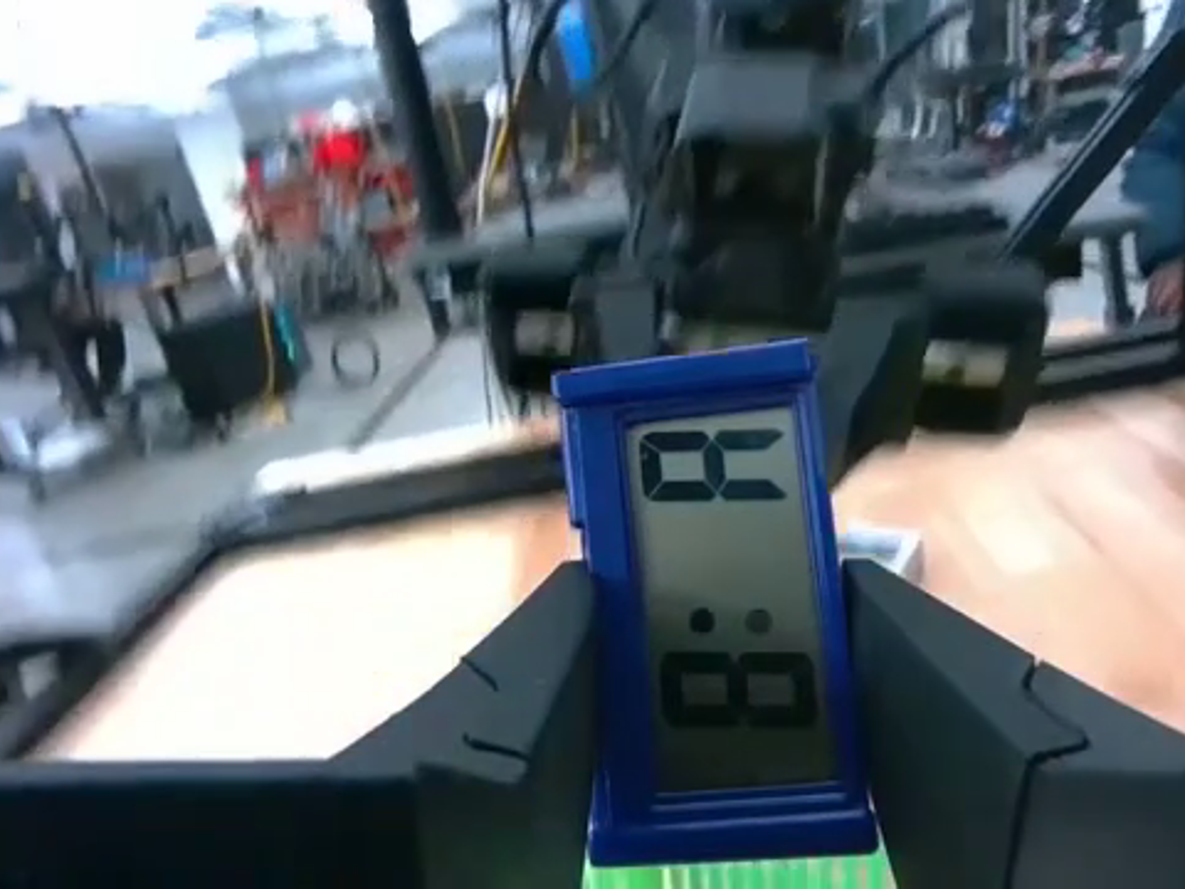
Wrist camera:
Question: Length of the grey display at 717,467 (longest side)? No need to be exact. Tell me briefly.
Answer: Best guess, 42 mm.

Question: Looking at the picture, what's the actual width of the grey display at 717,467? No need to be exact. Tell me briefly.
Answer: Looks like 20 mm.

